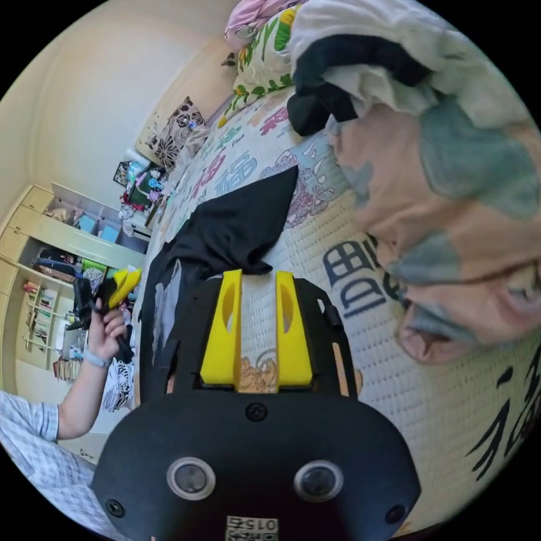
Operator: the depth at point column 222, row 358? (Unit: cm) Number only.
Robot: 6.3
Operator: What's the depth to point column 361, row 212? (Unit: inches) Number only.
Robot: 5.2
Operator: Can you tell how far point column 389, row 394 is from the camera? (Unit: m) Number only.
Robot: 0.091
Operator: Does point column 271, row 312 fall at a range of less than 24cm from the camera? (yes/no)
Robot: Yes.
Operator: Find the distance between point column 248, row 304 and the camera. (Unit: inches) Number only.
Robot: 8.3
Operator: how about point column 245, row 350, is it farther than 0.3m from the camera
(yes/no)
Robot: No.
